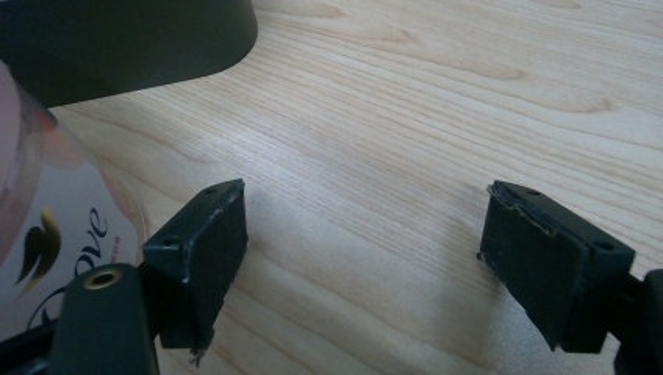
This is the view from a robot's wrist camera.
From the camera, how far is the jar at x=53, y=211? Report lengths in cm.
~7.0 cm
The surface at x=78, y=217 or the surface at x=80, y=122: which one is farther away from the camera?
The surface at x=80, y=122
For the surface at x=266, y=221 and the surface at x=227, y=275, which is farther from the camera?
The surface at x=266, y=221
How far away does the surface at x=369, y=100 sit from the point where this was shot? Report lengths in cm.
~13.2 cm
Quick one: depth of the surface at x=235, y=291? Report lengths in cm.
~9.8 cm
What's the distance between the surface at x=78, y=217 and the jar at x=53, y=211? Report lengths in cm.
~0.7 cm
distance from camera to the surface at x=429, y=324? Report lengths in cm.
~9.3 cm
